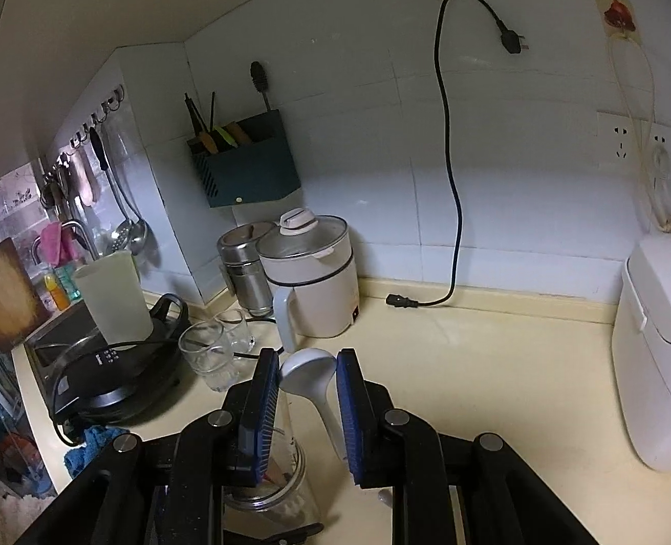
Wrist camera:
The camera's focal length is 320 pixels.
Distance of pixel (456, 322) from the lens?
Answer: around 55.2 cm
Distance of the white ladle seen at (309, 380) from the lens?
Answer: around 12.3 cm
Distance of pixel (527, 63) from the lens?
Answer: around 32.5 cm
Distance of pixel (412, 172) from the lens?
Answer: around 51.1 cm
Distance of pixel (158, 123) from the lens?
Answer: around 52.7 cm
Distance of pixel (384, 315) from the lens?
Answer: around 61.2 cm
